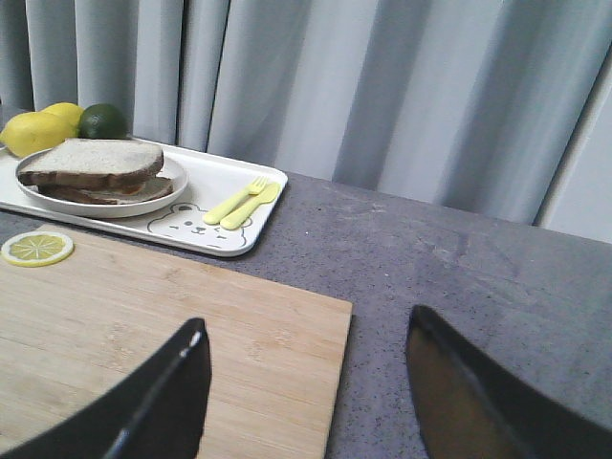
(1) Please estimate how far the sandwich at (91, 164) lies from the point at (14, 43).
Solution: Roughly 44 centimeters
(2) What depth does the camera see the point at (577, 34) at?
Solution: Roughly 63 centimeters
(3) Tell me if the sandwich at (91, 164) is nearer to the camera than 100 centimeters. True or false?
Solution: True
(4) Let me know the depth of the point at (290, 132).
Solution: Roughly 81 centimeters
(5) Tell me the distance from the camera to the cutting board at (229, 320).
Solution: Roughly 40 centimeters
(6) Given the point at (532, 16) and the point at (364, 409), return the one farther from the camera.
Solution: The point at (532, 16)
